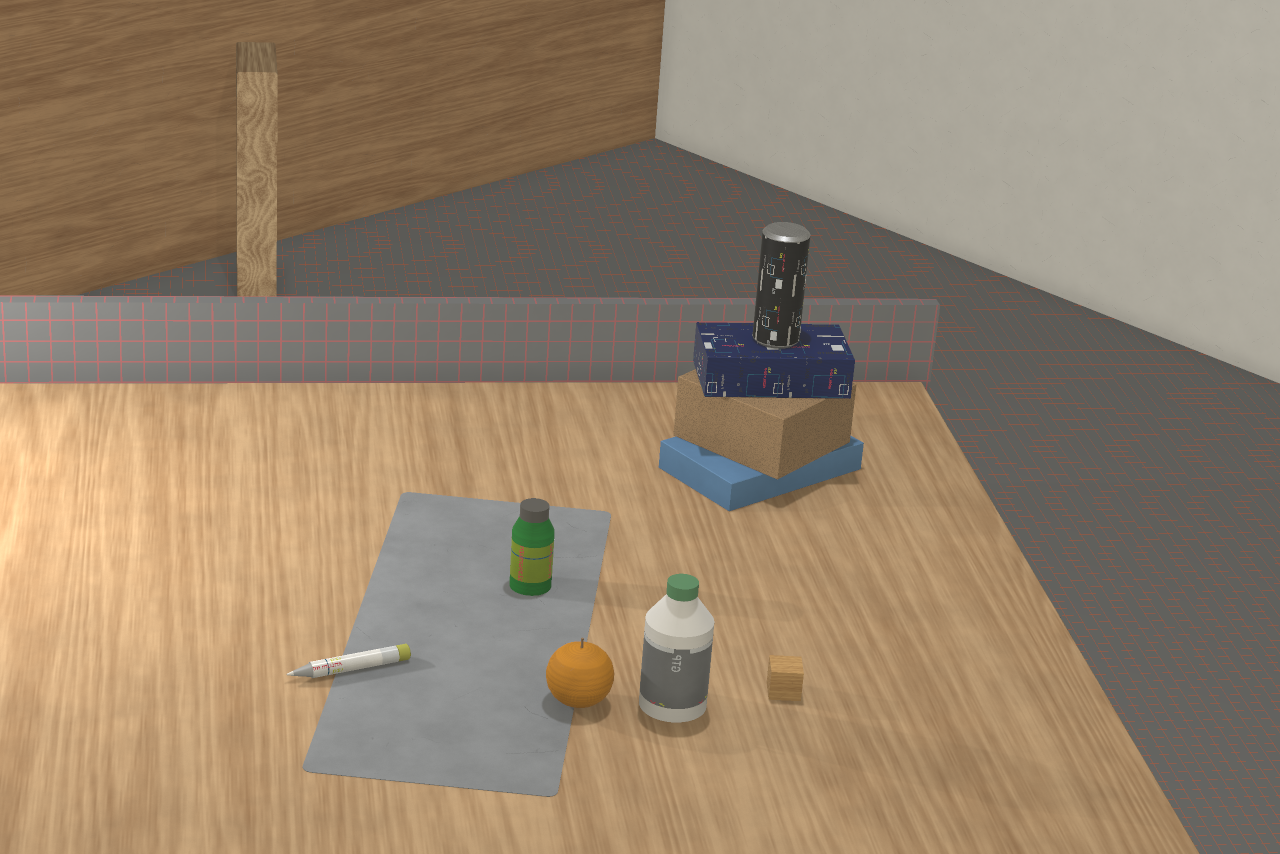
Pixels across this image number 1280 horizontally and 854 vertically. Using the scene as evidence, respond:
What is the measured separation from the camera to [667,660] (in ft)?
7.680

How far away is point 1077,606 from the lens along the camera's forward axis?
14.333 feet

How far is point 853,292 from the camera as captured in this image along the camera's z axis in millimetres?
5597

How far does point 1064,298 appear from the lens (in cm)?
564.9

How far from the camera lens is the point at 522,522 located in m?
2.542

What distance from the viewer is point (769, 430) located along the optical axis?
2751 mm

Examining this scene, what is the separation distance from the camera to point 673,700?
235.8 centimetres

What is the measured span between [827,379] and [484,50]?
10.760 ft

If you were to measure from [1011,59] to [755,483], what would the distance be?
3.019m

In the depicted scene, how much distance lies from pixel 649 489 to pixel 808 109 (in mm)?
3376

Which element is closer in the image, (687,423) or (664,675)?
(664,675)

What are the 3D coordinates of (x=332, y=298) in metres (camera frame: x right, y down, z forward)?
(-0.366, -0.153, 2.962)

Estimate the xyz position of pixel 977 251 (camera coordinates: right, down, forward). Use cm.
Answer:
(78.5, -40.8, 579.1)

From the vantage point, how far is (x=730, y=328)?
2.824 meters

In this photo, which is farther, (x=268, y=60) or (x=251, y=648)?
(x=268, y=60)

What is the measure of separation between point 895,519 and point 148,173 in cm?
293.5

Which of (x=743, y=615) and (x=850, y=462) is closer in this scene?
(x=743, y=615)

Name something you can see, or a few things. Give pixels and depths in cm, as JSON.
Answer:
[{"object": "marker", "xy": [353, 661], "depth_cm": 240.3}, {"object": "box", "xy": [773, 368], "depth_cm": 276.4}]
